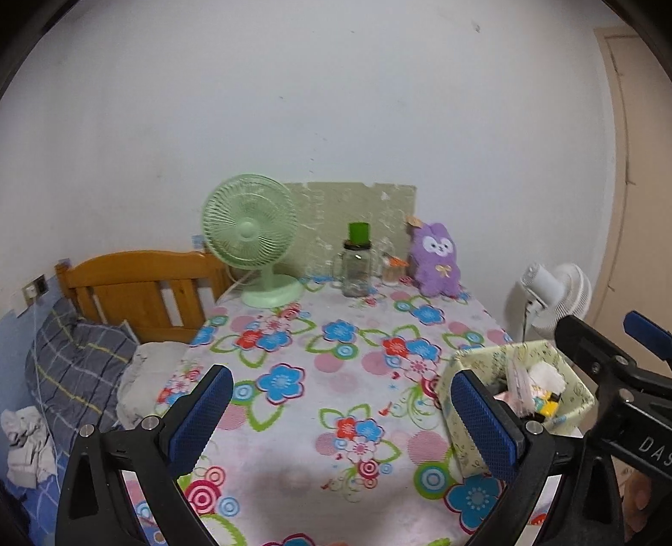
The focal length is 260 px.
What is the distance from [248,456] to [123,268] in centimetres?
83.2

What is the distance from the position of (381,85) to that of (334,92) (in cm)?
13.4

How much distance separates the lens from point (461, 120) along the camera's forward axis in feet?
2.077

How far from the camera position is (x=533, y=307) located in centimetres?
70.5

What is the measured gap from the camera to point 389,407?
35.2 cm

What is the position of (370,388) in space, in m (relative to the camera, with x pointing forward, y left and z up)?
(0.392, -0.056, -0.184)

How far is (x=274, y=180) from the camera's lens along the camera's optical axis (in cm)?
50.1

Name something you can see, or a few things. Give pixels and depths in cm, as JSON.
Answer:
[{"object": "flowered table", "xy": [320, 379], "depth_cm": 41.3}, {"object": "small bottle", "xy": [393, 270], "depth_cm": 71.7}, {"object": "green desk fan", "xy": [252, 246], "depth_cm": 53.3}, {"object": "green lid", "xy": [359, 233], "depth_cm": 63.3}, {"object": "wooden bed headboard", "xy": [137, 289], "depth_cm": 75.4}, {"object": "purple plush rabbit", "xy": [436, 261], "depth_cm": 67.3}]

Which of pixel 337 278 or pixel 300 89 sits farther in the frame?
pixel 337 278

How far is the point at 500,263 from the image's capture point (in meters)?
0.812

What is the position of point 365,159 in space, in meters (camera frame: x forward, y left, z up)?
(0.684, -0.081, 0.317)

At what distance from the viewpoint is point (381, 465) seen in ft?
0.857

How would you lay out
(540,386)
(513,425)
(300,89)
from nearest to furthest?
(513,425)
(540,386)
(300,89)

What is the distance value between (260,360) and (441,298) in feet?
1.601

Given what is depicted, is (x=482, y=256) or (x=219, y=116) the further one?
(x=482, y=256)

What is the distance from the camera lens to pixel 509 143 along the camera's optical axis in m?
0.653

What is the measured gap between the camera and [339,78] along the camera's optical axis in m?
0.586

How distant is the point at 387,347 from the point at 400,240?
1.281 feet
